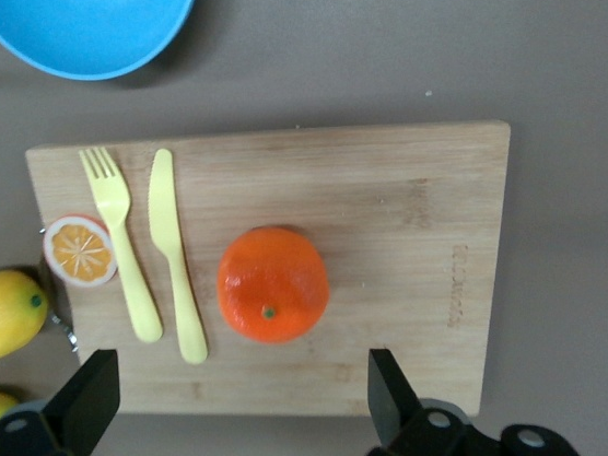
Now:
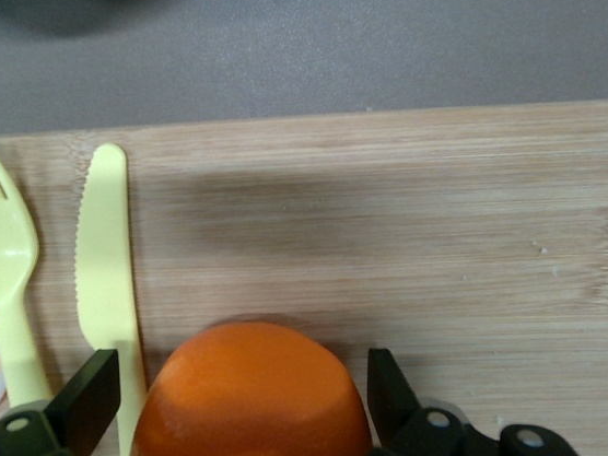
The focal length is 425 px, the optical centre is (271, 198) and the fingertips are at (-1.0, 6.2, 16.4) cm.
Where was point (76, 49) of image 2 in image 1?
[142, 96]
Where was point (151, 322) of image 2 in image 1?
[187, 236]
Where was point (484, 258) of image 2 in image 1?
[353, 205]
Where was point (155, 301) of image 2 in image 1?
[189, 226]
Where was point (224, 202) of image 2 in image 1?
[222, 177]
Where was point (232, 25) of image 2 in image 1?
[224, 82]
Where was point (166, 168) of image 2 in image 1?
[192, 160]
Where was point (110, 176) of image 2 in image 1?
[164, 165]
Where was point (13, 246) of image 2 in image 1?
[119, 199]
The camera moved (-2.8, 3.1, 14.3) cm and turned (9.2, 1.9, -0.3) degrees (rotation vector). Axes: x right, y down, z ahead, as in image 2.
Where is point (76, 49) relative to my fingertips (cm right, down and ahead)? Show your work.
Same point in image 1: (142, 96)
Lens distortion: small
Without the rotation = (142, 96) rotated by (-9.2, -1.9, 0.3) degrees = (130, 165)
Shift in y = 165 − 49 = 116 px
Pixels from centre = 165 − 198 = -33 px
Depth = (focal length × move down − pixels from centre × move ahead) / shift = (425 × 3.1 − (-33) × 14.3) / 116 = (1317.5 − (-471.9)) / 116 = 1789.4 / 116 = 15.4 cm
Right of the camera = (x − centre x) × depth / focal length = (76 − 271) × 15.4 / 425 = -7.1 cm
Down from the camera = (y − centre y) × depth / focal length = (49 − 198) × 15.4 / 425 = -5.4 cm
Offset = (right, down, depth) − fingertips = (-7.1, -5.4, 15.4) − (-1.0, 6.2, 16.4) = (-6.1, -11.6, -1.0) cm
If I closed now, would that point be between the fingertips? no
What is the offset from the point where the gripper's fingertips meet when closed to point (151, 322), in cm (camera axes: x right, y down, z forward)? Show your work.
Same point in image 1: (187, 236)
Lens distortion: small
Without the rotation = (187, 236) rotated by (-9.2, -1.9, 0.3) degrees = (169, 306)
Shift in x = 169 − 151 = 18 px
Pixels from centre = 169 − 271 = -102 px
Depth = (focal length × move right − pixels from centre × move ahead) / shift = (425 × (-2.8) − (-102) × 14.3) / 18 = (-1190 − (-1458.6)) / 18 = 268.6 / 18 = 14.9 cm
Right of the camera = (x − centre x) × depth / focal length = (151 − 271) × 14.9 / 425 = -4.2 cm
Down from the camera = (y − centre y) × depth / focal length = (322 − 198) × 14.9 / 425 = 4.3 cm
Offset = (right, down, depth) − fingertips = (-4.2, 4.3, 14.9) − (-1.0, 6.2, 16.4) = (-3.2, -1.9, -1.5) cm
If I closed now, would that point be between the fingertips? no
